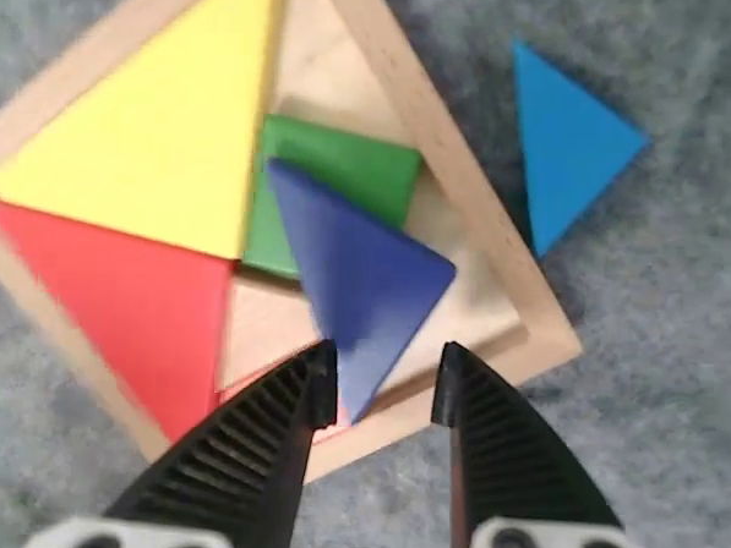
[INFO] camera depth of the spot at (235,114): 13 cm
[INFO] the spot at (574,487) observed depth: 8 cm
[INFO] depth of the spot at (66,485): 19 cm
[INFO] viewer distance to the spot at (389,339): 13 cm
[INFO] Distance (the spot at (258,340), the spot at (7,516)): 12 cm
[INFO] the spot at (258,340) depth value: 15 cm
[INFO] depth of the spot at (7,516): 19 cm
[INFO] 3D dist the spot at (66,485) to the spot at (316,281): 12 cm
